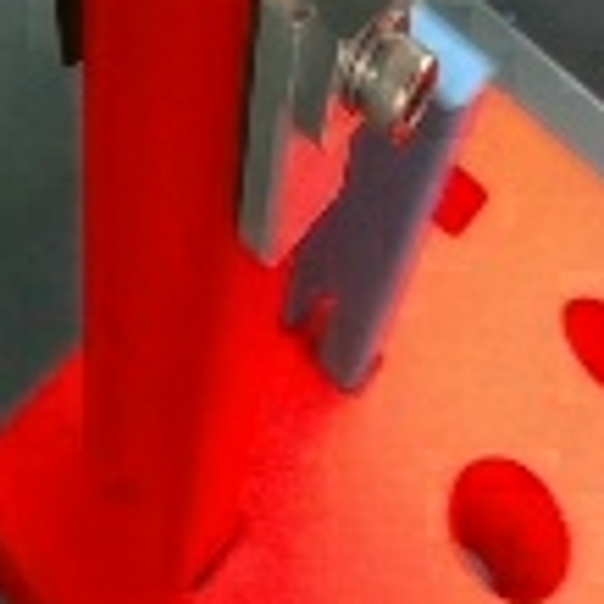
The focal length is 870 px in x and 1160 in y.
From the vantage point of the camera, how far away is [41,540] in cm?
24.0

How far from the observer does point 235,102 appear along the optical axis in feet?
0.45

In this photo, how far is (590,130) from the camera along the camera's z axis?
43.2cm

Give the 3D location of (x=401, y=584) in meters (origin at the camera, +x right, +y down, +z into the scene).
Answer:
(0.028, 0.061, 0.261)

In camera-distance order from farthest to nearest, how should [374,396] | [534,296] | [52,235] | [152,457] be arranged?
[52,235] → [534,296] → [374,396] → [152,457]

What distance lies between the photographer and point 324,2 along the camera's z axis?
0.380ft

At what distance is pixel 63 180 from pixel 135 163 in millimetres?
211

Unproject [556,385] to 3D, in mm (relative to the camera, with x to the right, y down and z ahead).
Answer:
(82, 20, 303)

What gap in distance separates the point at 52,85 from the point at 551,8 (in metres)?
0.24

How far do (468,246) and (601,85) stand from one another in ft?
0.51

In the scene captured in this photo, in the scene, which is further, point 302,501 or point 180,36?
point 302,501

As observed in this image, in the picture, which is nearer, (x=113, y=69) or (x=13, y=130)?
(x=113, y=69)

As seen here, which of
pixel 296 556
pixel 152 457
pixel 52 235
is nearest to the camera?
pixel 152 457

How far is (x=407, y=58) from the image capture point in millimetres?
118

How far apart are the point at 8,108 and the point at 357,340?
0.624ft

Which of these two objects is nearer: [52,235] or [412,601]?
[412,601]

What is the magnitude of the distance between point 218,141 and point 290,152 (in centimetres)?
1.6

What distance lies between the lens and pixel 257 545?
0.26 metres

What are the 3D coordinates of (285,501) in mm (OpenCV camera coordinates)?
(-6, 45, 263)

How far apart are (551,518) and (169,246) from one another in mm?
168

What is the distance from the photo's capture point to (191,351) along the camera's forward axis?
0.18m

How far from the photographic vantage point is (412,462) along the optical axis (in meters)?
0.28

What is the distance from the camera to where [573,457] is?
292 millimetres
